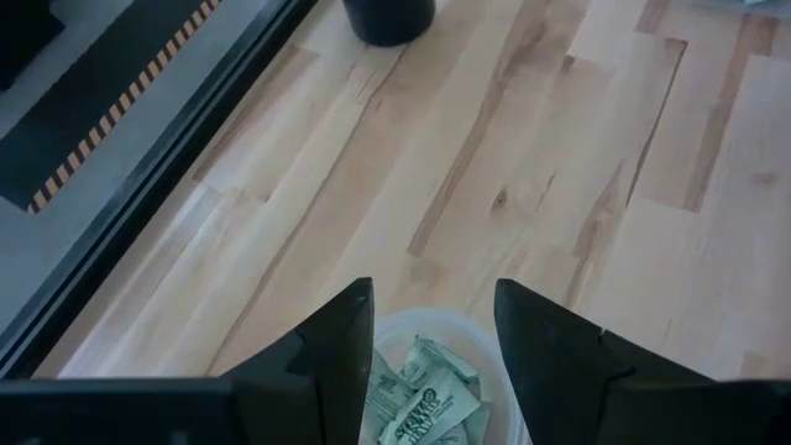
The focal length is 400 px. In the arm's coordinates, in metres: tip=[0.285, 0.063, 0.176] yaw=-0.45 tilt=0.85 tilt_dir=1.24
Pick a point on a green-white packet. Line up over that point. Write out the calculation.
Green-white packet: at (443, 403)
Where the gripper would land: (450, 372)
Gap right in the picture ~ -0.005 m
Gap up in the picture ~ -0.017 m
Picture right, in the arm's axes = (cos(yaw), sin(yaw)) = (cos(-0.45), sin(-0.45)) = (0.900, -0.435)
Picture up, in the arm's axes = (-sin(yaw), cos(yaw)) = (0.435, 0.900)
Move = gap right * picture right + gap up * picture up = -0.005 * (0.900, -0.435) + (-0.017) * (0.435, 0.900) = (-0.012, -0.013) m
New position = tip + move = (0.285, 0.063) + (-0.012, -0.013) = (0.273, 0.050) m
Length of the move = sqrt((-0.012)**2 + (-0.013)**2) = 0.018 m
Already lined up (within 0.02 m)? 0.018 < 0.02, so yes
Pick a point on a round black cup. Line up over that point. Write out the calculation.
Round black cup: at (388, 20)
Where the gripper would land: (450, 372)
Gap right in the picture ~ -0.036 m
Gap up in the picture ~ 0.304 m
Picture right, in the arm's axes = (cos(yaw), sin(yaw)) = (cos(-0.45), sin(-0.45)) = (0.900, -0.435)
Picture up, in the arm's axes = (-sin(yaw), cos(yaw)) = (0.435, 0.900)
Move = gap right * picture right + gap up * picture up = -0.036 * (0.900, -0.435) + 0.304 * (0.435, 0.900) = (0.100, 0.289) m
New position = tip + move = (0.285, 0.063) + (0.100, 0.289) = (0.385, 0.352) m
Length of the move = sqrt(0.100**2 + 0.289**2) = 0.306 m
Already lined up (within 0.02 m)? 0.306 >= 0.02, so no
